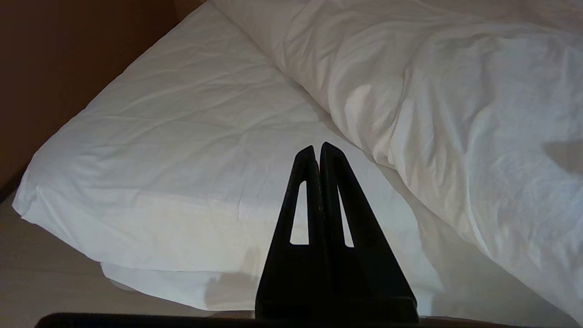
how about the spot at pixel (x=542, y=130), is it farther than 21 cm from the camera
yes
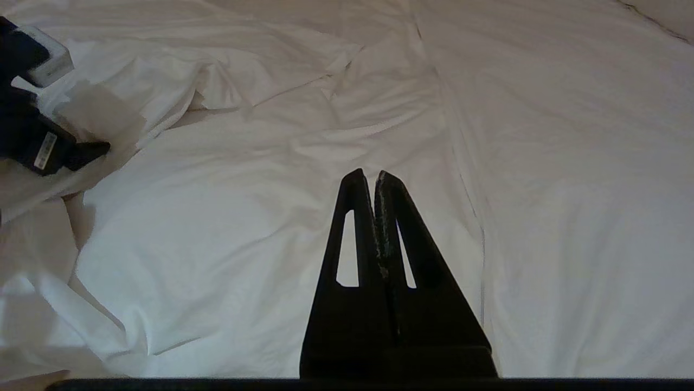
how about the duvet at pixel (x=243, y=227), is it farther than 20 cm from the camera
yes
